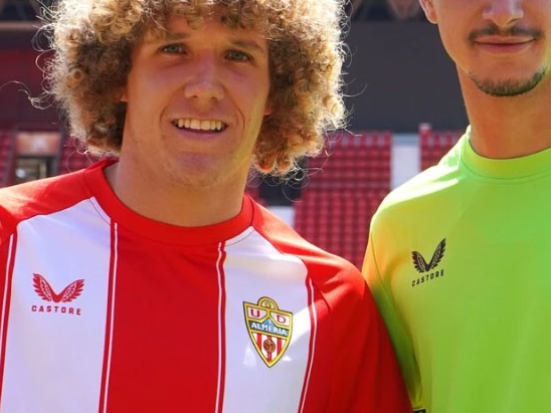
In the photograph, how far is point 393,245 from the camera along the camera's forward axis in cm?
279

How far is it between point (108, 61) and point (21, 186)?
0.42 m

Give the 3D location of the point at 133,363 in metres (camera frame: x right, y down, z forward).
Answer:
(-0.30, 0.33, 2.50)

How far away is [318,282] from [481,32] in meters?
0.73

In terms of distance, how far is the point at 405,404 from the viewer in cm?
284

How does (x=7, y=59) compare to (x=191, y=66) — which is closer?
(x=191, y=66)

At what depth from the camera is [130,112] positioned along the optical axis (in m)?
2.83

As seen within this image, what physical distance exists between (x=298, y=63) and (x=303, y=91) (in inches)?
3.6

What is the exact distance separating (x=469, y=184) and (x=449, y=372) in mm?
425

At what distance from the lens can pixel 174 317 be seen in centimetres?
256

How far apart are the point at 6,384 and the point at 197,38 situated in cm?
88

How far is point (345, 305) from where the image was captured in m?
2.76

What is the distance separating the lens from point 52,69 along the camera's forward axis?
3192 mm

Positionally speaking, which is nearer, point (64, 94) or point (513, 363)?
point (513, 363)

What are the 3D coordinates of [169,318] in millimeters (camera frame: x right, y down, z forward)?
(-227, 240, 2554)

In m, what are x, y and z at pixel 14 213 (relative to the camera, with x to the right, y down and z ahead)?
(-0.56, 0.01, 2.58)

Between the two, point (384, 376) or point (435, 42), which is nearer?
point (384, 376)

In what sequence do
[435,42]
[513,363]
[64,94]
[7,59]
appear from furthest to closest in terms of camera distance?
[7,59] > [435,42] > [64,94] > [513,363]

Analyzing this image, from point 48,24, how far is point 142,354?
1.18 meters

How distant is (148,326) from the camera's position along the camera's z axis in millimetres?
2532

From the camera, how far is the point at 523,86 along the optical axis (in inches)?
96.3

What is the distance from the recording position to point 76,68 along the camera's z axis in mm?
3031

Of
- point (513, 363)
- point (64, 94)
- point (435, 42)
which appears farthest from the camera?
point (435, 42)
